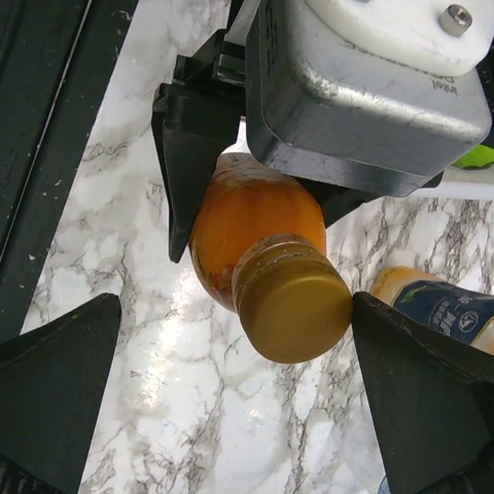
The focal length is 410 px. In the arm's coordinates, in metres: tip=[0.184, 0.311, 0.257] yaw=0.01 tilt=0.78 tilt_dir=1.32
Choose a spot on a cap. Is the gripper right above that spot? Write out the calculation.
Cap: at (293, 301)
Where the gripper would land: (233, 302)
Error right in the image ≈ 0.017 m
Error up in the image ≈ 0.004 m
Image right, in the arm's axes = (cos(yaw), sin(yaw)) = (cos(0.01), sin(0.01)) = (1.000, 0.010)
Image up, in the arm's axes = (-sin(yaw), cos(yaw)) = (-0.010, 1.000)
Move = error right · image right + error up · image up = 0.017 · (1.000, 0.010) + 0.004 · (-0.010, 1.000) = (0.017, 0.004) m
New position = tip + move = (0.184, 0.311) + (0.017, 0.004) = (0.201, 0.315) m
Distance to move = √(0.017² + 0.004²) = 0.017 m
Lined up (within 0.02 m)? 0.017 < 0.02, so yes
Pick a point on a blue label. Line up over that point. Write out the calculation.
Blue label: at (458, 313)
Where the gripper would land: (233, 302)
Error right in the image ≈ 0.206 m
Error up in the image ≈ -0.054 m
Image right, in the arm's axes = (cos(yaw), sin(yaw)) = (cos(0.01), sin(0.01)) = (1.000, 0.010)
Image up, in the arm's axes = (-sin(yaw), cos(yaw)) = (-0.010, 1.000)
Move = error right · image right + error up · image up = 0.206 · (1.000, 0.010) + (-0.054) · (-0.010, 1.000) = (0.207, -0.052) m
New position = tip + move = (0.184, 0.311) + (0.207, -0.052) = (0.391, 0.259) m
Distance to move = √(0.207² + (-0.052)²) = 0.213 m
Lined up before moving (within 0.02 m)? 0.213 ≥ 0.02, so no
